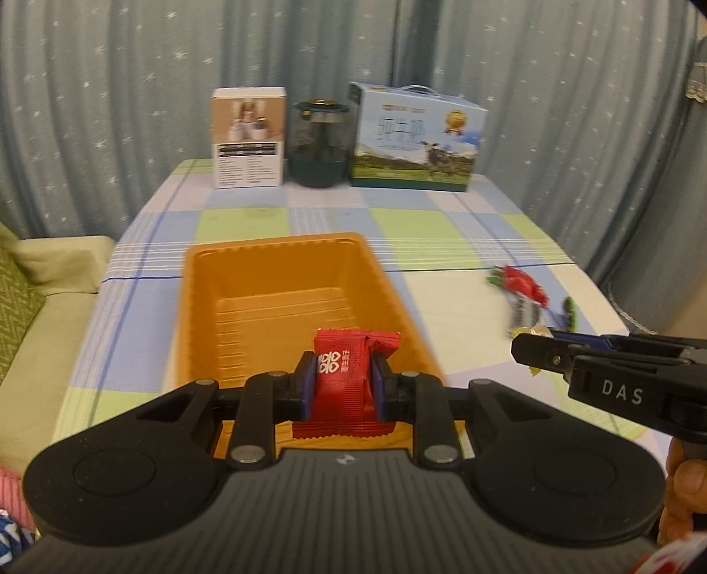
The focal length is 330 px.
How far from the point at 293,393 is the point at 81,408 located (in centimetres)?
31.1

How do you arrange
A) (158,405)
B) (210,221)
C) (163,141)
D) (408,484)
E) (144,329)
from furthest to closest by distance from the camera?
(163,141) > (210,221) > (144,329) > (158,405) > (408,484)

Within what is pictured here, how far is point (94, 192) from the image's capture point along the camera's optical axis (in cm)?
75.4

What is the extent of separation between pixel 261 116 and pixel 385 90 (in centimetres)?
24.1

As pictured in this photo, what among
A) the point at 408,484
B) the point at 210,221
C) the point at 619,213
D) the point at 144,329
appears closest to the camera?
the point at 408,484

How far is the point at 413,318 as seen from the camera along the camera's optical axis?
15.81 inches

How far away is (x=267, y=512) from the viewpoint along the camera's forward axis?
4.4cm

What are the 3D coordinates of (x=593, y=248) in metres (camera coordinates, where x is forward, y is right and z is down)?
(1.082, 1.026, -0.129)

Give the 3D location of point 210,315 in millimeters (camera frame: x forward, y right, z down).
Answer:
(335, -146, 39)

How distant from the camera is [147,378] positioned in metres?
0.288

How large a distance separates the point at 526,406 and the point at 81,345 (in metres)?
0.429

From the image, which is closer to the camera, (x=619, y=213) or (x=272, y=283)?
(x=272, y=283)

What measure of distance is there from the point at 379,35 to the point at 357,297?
0.595 meters

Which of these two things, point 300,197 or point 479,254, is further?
point 300,197

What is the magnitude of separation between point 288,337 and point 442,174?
51.1 centimetres

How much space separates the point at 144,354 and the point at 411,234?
43.7 centimetres

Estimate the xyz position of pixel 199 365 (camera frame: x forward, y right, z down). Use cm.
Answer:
(26.3, -12.7, 7.5)

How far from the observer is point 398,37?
1.939 feet

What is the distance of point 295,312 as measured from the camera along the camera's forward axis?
1.261 ft

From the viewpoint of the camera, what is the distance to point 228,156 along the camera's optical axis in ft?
1.850

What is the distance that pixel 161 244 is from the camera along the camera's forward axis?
0.449 m

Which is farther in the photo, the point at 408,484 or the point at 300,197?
the point at 300,197

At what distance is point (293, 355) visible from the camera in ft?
1.114
